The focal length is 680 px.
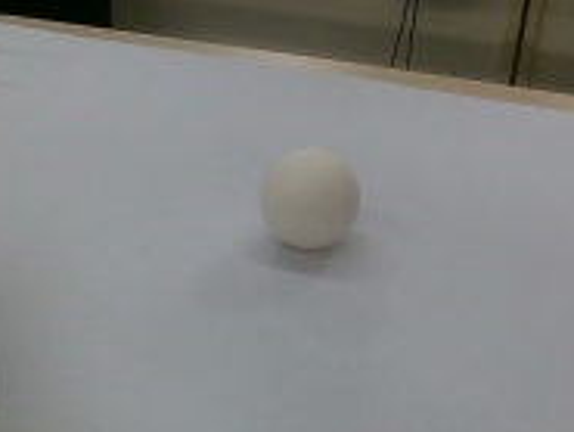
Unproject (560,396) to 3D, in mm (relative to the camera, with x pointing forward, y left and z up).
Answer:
(205, -81, -54)

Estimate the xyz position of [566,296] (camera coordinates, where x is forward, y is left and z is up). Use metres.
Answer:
(0.251, -0.101, -0.029)

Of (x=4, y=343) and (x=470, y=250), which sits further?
(x=470, y=250)

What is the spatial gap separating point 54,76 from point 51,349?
0.999 feet

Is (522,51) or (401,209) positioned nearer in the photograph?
(401,209)

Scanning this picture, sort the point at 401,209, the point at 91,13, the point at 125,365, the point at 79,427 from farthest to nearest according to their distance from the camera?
the point at 91,13, the point at 401,209, the point at 125,365, the point at 79,427

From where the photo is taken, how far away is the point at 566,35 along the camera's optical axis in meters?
1.464

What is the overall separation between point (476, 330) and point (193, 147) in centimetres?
19.2

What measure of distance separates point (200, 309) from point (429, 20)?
142.7 centimetres

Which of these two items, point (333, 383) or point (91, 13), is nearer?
point (333, 383)

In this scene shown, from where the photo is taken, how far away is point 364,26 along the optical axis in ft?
5.263

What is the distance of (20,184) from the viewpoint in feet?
1.059

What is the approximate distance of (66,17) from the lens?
1370mm

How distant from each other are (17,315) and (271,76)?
0.945ft

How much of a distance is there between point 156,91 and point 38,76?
0.310ft

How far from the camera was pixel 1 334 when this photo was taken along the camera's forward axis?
225 mm

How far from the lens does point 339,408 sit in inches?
7.84

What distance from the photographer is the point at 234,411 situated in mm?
197

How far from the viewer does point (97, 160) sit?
1.150ft

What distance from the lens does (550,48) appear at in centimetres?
148.9

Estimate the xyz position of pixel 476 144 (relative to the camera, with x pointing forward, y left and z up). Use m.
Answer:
(0.376, -0.102, 0.039)

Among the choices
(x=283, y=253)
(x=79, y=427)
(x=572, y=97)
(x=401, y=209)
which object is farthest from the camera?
(x=572, y=97)

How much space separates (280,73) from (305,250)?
23.4 cm
